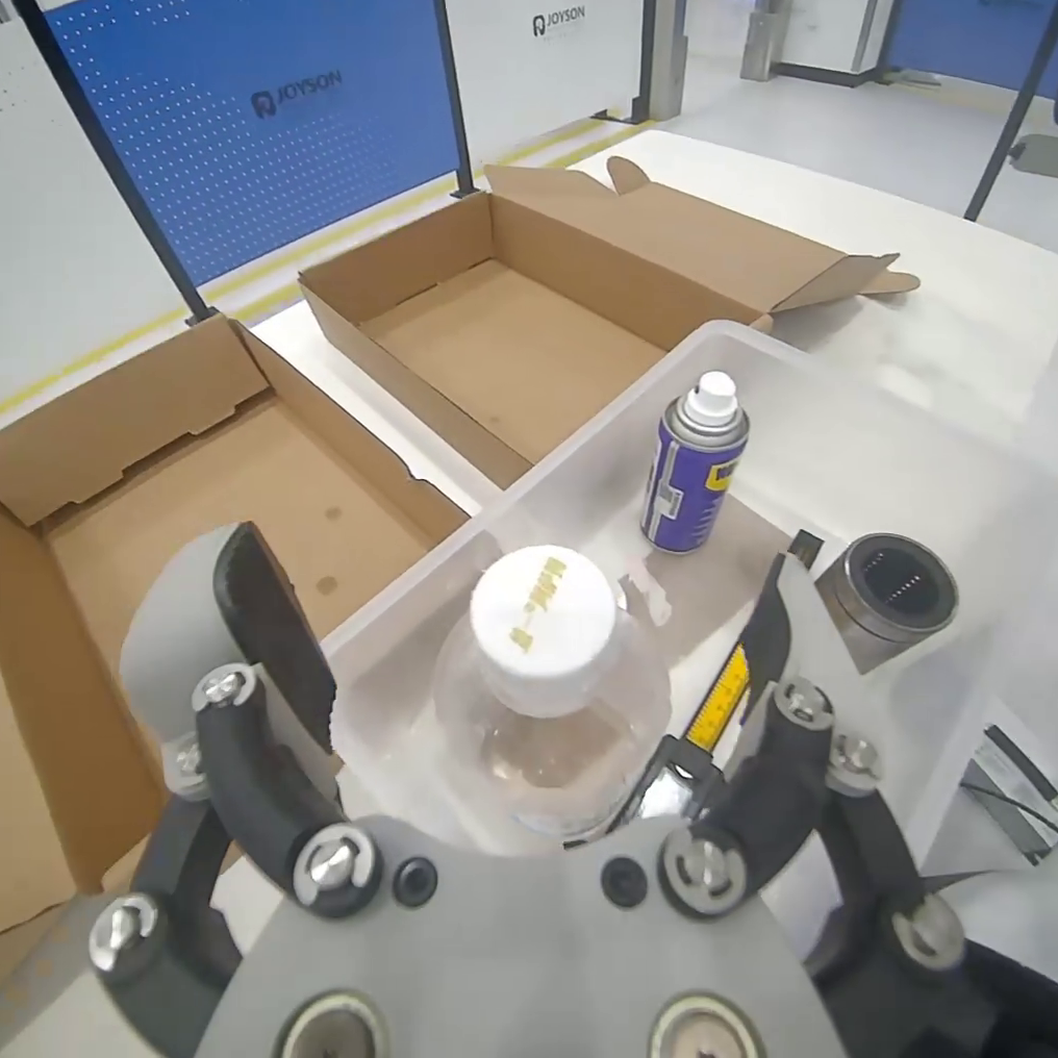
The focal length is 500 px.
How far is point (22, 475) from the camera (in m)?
0.330
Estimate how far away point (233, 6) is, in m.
1.531
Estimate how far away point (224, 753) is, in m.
0.075
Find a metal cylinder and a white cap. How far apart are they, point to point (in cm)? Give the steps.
Metal cylinder: at (878, 571), depth ≈ 23.7 cm
White cap: at (711, 403), depth ≈ 23.1 cm
Difference in the image plane ≈ 11.6 cm
Depth difference = 23.7 - 23.1 = 0.6 cm
Total distance = sqrt(difference in the image plane^2 + depth difference^2) = sqrt(11.6^2 + 0.6^2) = 11.6 cm
